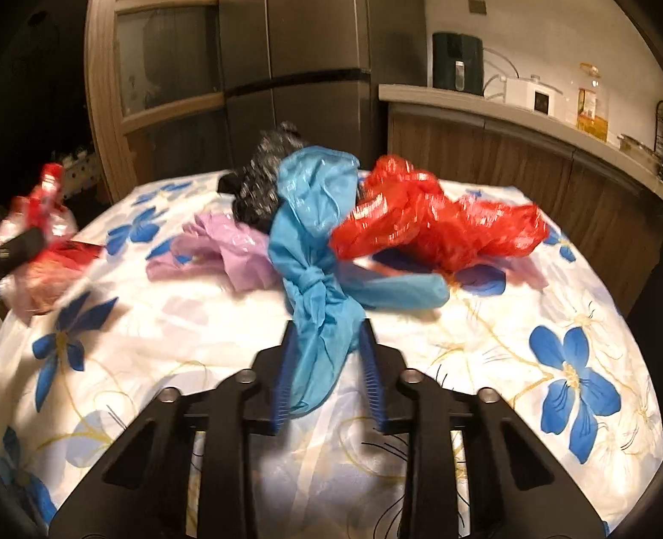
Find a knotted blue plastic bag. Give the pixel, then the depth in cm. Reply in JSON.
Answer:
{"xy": [315, 232], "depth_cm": 13.3}

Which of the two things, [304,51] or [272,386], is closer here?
[272,386]

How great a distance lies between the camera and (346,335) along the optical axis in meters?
0.118

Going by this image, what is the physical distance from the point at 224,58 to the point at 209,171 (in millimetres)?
569

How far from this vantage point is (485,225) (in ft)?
0.447

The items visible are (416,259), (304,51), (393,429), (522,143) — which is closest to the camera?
(393,429)

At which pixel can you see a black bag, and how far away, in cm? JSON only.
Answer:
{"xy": [263, 181], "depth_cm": 16.2}

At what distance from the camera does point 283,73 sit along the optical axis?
0.683 meters

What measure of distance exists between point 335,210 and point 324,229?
0.047 feet

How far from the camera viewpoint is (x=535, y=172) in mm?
532

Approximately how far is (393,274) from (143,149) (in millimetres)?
1131

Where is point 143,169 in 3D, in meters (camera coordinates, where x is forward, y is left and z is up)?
(0.819, 0.790, 0.416)

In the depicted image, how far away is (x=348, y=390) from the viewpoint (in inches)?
4.37

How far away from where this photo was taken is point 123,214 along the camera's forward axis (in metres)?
0.280

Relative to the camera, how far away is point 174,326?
0.136 metres

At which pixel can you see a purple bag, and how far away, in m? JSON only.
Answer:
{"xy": [221, 249], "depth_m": 0.147}

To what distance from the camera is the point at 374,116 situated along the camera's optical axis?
702 millimetres

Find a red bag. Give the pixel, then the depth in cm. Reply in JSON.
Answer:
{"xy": [425, 219], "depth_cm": 14.0}

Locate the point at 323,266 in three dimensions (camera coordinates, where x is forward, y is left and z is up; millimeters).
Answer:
(139, 4, 2)

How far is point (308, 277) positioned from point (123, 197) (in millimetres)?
1082

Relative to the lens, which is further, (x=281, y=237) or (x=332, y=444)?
(x=281, y=237)
